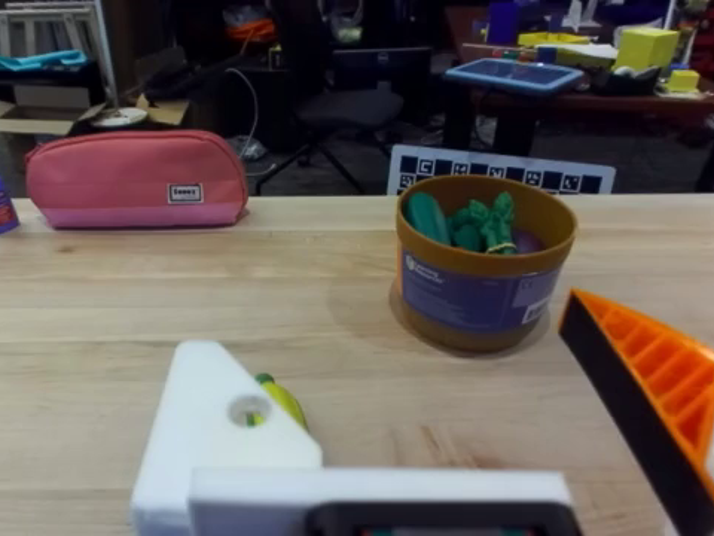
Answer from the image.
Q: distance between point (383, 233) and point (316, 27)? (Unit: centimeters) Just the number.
242.5
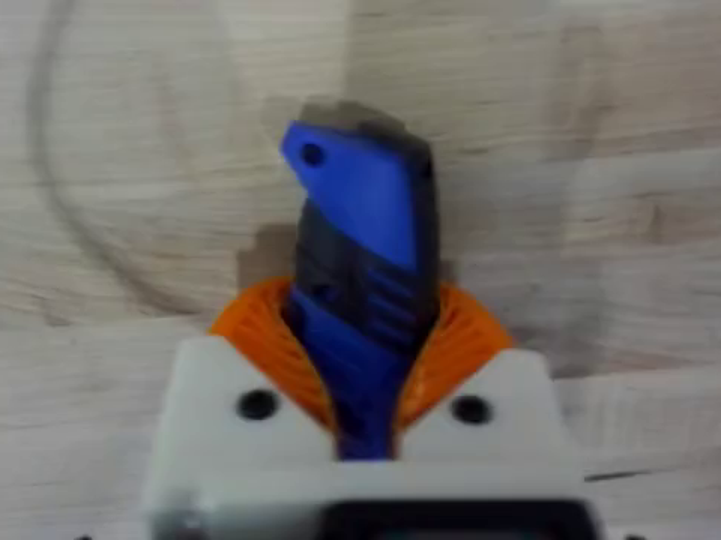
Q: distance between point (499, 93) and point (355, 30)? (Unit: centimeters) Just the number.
5.0
